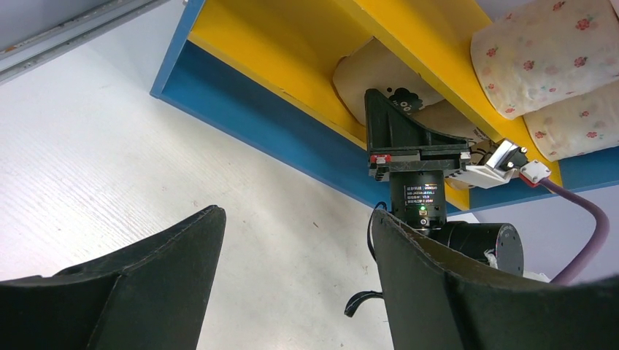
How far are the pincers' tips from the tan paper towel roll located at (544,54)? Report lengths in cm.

31 cm.

